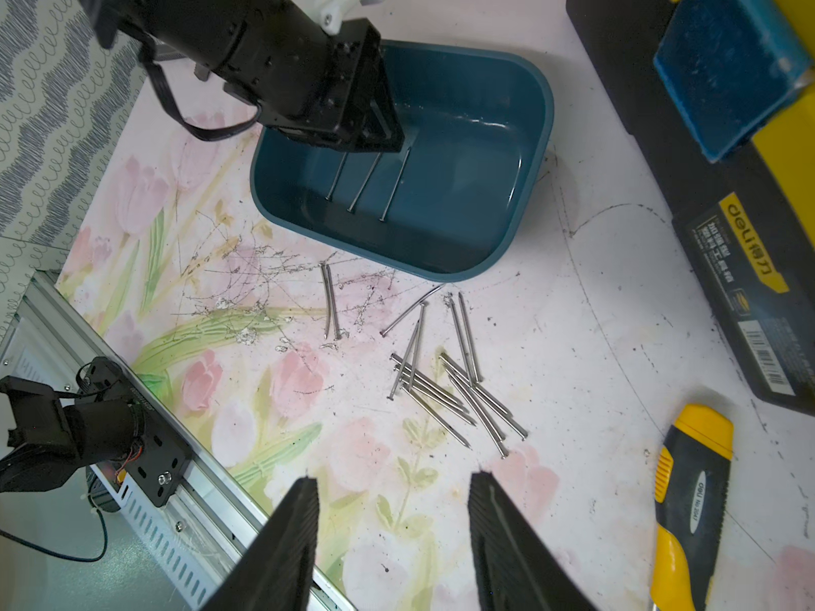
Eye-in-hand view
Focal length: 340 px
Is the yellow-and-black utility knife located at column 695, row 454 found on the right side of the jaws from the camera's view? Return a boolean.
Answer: True
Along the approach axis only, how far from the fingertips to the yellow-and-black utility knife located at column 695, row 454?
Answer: About 9.6cm
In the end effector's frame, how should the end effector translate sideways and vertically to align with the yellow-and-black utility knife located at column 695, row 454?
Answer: Right by 19.8cm, down by 9.7cm
